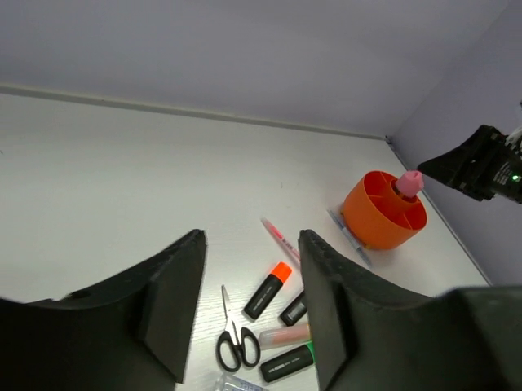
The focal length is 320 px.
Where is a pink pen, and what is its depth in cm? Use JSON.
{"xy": [269, 226], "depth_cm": 56.9}
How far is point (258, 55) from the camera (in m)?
0.673
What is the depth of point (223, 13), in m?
0.582
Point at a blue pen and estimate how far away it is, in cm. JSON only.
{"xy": [354, 242], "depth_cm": 63.5}
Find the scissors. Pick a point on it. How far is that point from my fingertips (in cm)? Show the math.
Where the fingertips would meet: pixel (250, 235), depth ≈ 14.9 cm
Scissors: pixel (229, 337), depth ≈ 42.0 cm
Forward = object depth - fingertip depth = 42.0 - 14.9 = 27.1 cm
Right of the fingertips ≈ -3.9 cm
Down from the fingertips ≈ 16.5 cm
Total distance = sqrt(forward^2 + right^2 + down^2) = sqrt(27.1^2 + (-3.9)^2 + 16.5^2) = 32.0 cm
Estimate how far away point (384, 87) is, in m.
0.861
